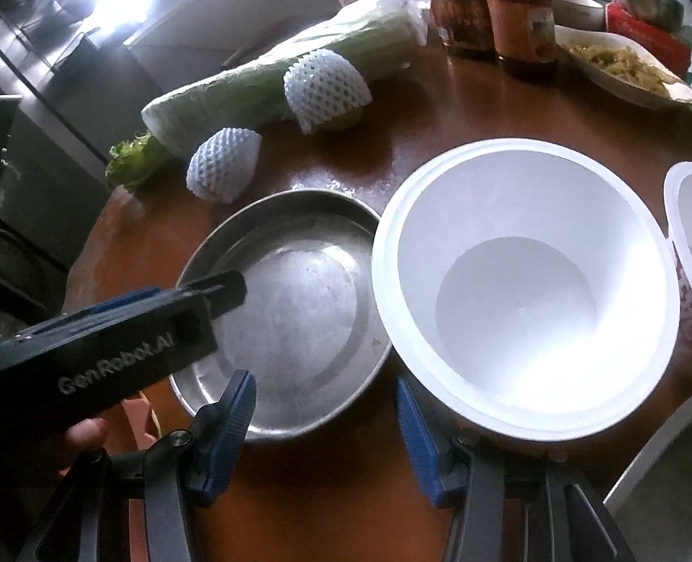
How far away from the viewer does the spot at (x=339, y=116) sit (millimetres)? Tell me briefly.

Roughly 206 millimetres from the viewpoint.

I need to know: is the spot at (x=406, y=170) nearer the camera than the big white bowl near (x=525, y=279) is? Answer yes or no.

No.

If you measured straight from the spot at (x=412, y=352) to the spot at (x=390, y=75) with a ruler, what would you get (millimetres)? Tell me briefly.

Just about 297 millimetres.

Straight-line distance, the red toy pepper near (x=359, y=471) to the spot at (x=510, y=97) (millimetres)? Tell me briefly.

I don't see a red toy pepper.

